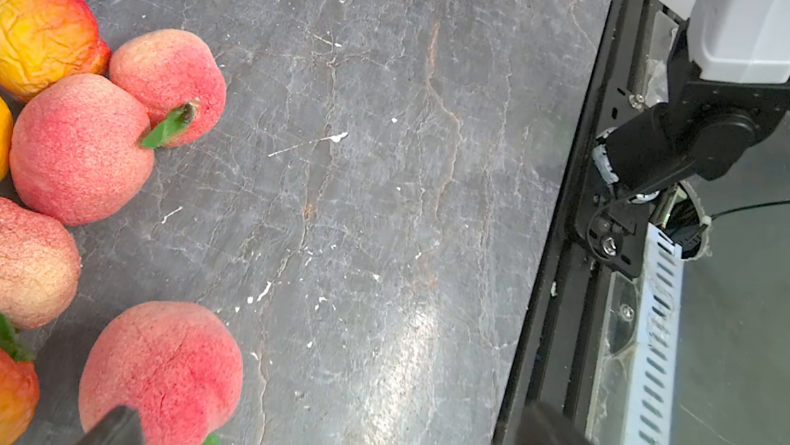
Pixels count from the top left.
Lateral offset, tool tip to the pink peach at (165,359)?
(A) right: 3 inches
(B) left: 3 inches
(B) left: 3 inches
If the hand keeps moving straight where it points, how far until the fingertips are level with the pink peach at (165,359)?
(A) 3 inches
(B) 2 inches
(C) 1 inch
(D) 6 inches
(A) 3 inches
